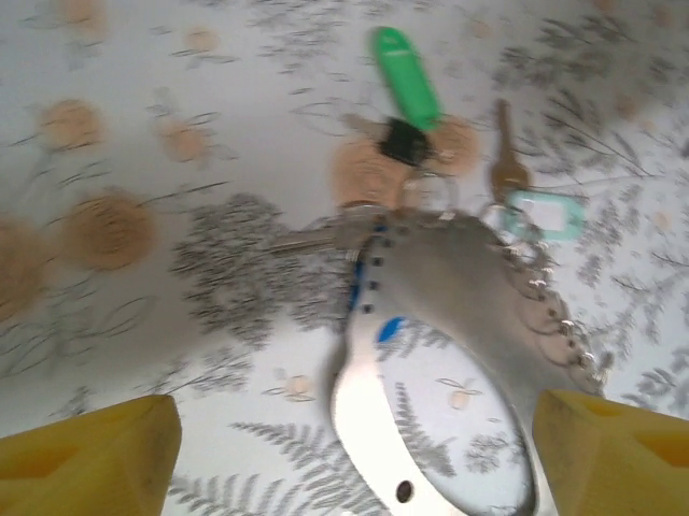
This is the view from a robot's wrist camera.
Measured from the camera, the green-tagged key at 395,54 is 18.4 cm away.
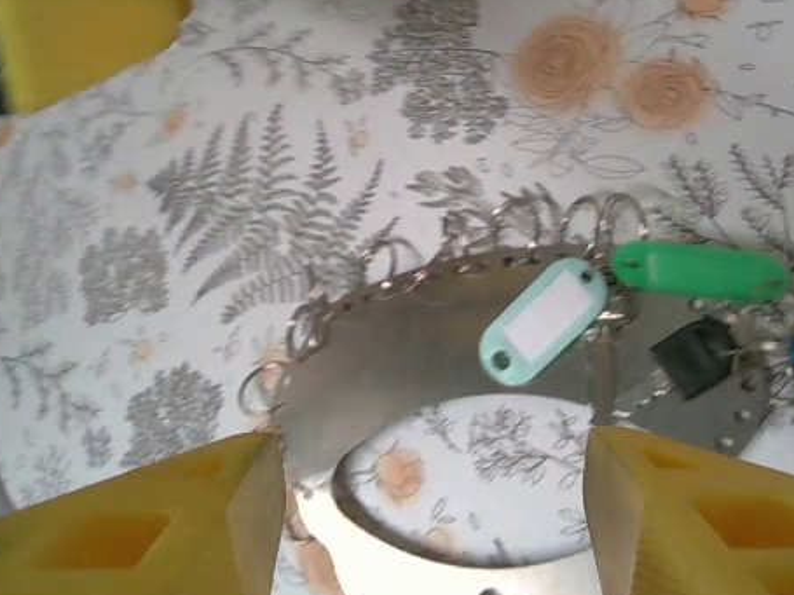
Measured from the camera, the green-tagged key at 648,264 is 20.3 cm away.
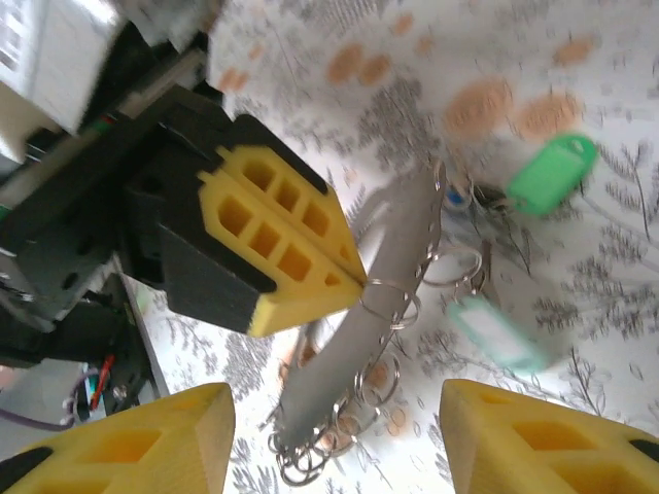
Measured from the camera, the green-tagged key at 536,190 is 18.5 cm away.
